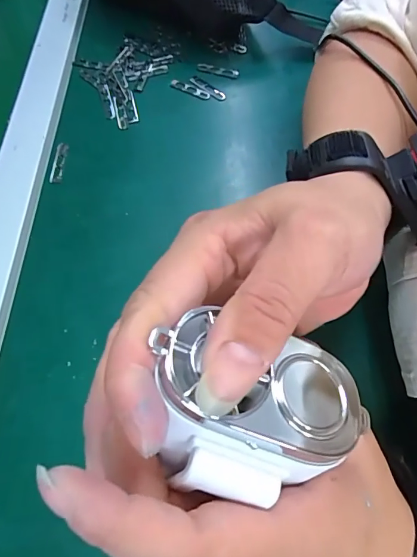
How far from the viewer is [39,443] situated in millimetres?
265

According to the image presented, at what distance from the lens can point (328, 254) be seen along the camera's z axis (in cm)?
12.5

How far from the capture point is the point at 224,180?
0.339 meters

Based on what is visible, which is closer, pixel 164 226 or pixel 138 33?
pixel 164 226

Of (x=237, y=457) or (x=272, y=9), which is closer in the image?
(x=237, y=457)

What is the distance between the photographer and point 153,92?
383 mm

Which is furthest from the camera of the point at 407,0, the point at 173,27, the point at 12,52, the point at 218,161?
the point at 12,52

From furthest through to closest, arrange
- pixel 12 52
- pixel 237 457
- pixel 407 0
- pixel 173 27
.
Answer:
pixel 12 52 → pixel 173 27 → pixel 407 0 → pixel 237 457

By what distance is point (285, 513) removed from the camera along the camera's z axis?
0.126 metres

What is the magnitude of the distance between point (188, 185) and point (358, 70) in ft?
0.521

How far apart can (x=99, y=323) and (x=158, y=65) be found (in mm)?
272

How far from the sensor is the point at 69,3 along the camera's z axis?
0.432 meters

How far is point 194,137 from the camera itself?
35.9cm

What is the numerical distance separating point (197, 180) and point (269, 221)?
0.212 m

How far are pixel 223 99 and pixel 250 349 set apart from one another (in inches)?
12.75

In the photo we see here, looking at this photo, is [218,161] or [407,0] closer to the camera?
[407,0]

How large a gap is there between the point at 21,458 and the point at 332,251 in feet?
0.768

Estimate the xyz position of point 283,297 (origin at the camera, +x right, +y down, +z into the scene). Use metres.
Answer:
(0.023, 0.005, 0.119)

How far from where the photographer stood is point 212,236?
0.145m

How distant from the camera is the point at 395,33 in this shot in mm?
241

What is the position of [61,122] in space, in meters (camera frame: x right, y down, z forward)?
(-0.139, -0.151, 0.371)

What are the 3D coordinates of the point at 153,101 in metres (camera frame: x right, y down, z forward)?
(-0.054, -0.176, 0.378)
